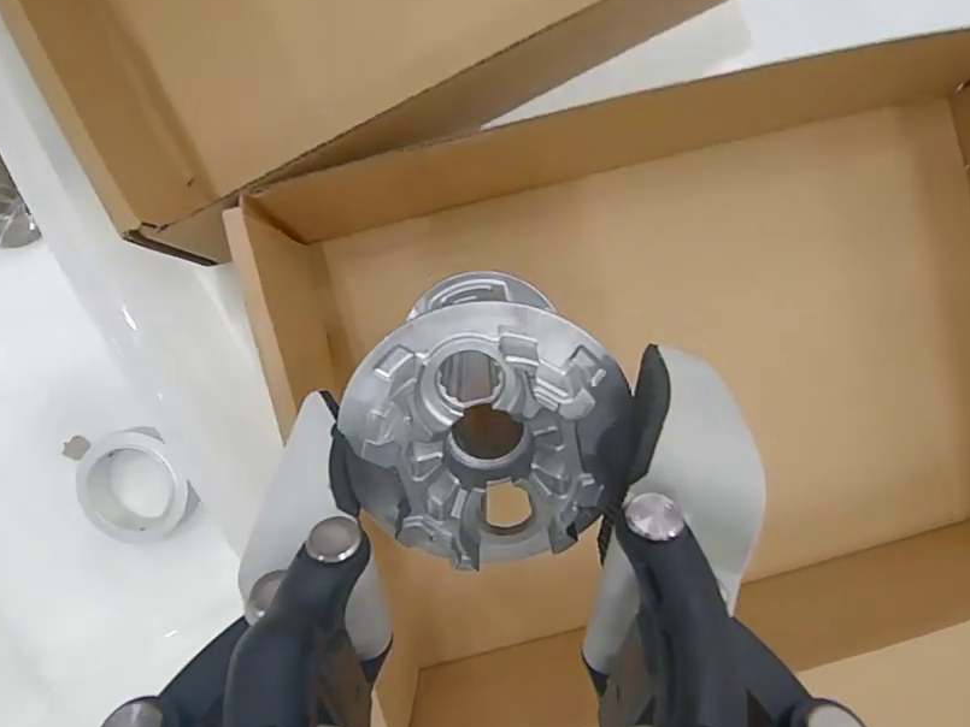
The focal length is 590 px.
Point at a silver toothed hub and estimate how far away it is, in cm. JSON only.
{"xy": [483, 391], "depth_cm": 10.7}
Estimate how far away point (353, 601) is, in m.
0.084
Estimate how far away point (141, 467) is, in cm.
26.1
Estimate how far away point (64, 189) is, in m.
0.250
